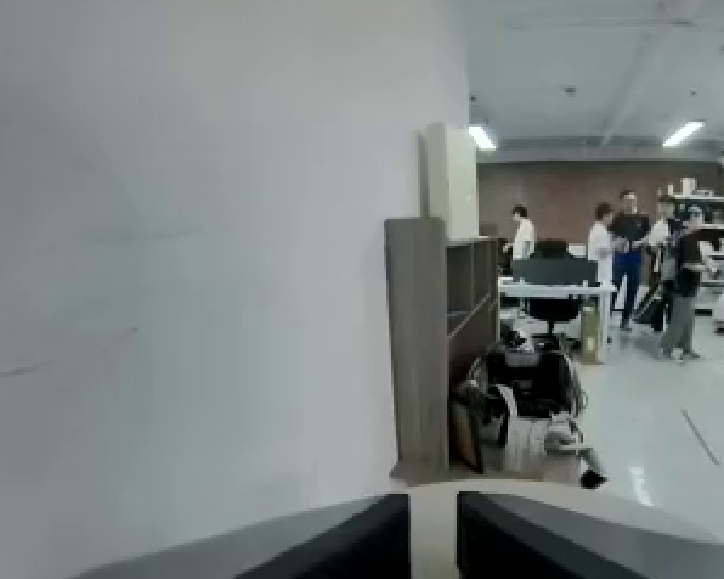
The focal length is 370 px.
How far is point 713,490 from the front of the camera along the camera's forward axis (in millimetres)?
1220

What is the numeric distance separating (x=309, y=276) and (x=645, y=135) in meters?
5.866

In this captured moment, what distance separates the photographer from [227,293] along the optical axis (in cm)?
44.7

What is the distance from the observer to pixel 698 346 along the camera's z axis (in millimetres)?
3015

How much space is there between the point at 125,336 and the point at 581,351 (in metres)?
3.920

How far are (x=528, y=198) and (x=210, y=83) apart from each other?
520.4 centimetres

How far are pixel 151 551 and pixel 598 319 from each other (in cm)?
385.8

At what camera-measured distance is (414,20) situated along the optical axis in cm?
96.8

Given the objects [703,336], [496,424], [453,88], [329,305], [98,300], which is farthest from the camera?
[703,336]

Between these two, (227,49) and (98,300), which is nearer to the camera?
(98,300)

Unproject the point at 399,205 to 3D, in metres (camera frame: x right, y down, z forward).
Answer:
(0.092, -0.215, 0.924)

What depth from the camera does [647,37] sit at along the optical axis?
82.82 inches

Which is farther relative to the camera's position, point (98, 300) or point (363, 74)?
point (363, 74)

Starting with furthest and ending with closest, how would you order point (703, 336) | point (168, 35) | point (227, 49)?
1. point (703, 336)
2. point (227, 49)
3. point (168, 35)

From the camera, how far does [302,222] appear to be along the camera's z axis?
577 millimetres

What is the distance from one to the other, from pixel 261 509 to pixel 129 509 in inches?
8.08

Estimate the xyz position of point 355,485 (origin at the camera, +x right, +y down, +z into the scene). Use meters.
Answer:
(-0.023, 0.410, 0.716)

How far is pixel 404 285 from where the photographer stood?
2.753ft

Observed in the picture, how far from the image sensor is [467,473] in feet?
2.803

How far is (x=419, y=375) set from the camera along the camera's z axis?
0.863 m

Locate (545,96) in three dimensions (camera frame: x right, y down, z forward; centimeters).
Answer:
(209.9, -237.2, 377.9)

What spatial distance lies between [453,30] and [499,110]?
136.84 inches
